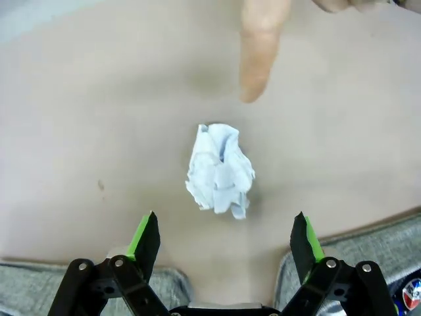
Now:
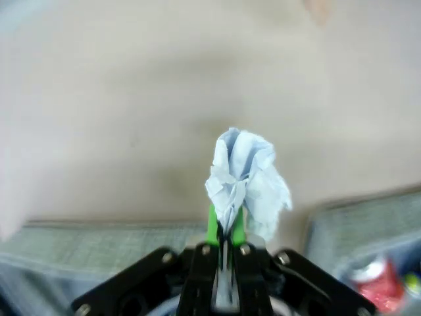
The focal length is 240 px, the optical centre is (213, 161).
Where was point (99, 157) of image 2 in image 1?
[62, 201]
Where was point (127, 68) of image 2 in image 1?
[85, 110]
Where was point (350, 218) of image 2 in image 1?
hidden
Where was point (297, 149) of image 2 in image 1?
[264, 192]
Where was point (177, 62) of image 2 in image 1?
[136, 104]
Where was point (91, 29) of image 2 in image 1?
[50, 66]
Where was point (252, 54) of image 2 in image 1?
[215, 94]
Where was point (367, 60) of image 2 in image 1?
[341, 94]
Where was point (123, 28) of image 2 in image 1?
[81, 66]
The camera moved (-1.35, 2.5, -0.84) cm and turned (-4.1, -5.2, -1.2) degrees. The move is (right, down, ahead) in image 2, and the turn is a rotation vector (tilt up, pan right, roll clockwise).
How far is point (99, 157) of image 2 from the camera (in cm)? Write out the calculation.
Same point in image 1: (62, 201)
Lens distortion: too large to triangulate
Estimated depth ≈ 22.2 cm
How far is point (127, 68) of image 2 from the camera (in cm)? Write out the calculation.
Same point in image 1: (85, 110)
Lens distortion: too large to triangulate
Estimated depth ≈ 19.7 cm
